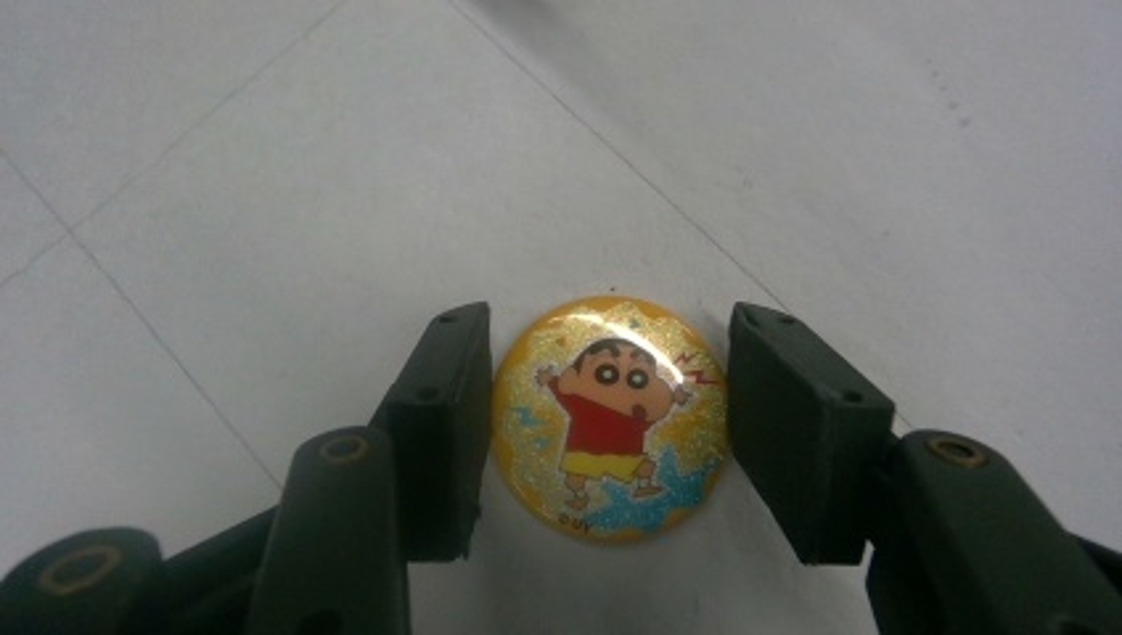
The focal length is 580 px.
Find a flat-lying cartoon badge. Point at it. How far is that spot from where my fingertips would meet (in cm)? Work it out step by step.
Where the fingertips would meet: at (605, 350), depth ≈ 11.2 cm
Flat-lying cartoon badge: at (609, 437), depth ≈ 8.5 cm
Ahead = object depth - fingertip depth = 8.5 - 11.2 = -2.7 cm
Right of the fingertips ≈ -0.1 cm
Down from the fingertips ≈ 1.1 cm
Straight-line distance = √(ahead² + right² + down²) = √((-2.7)² + (-0.1)² + 1.1²) = 2.9 cm
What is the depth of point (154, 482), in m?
0.109
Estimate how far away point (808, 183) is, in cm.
11.7
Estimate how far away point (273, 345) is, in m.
0.113
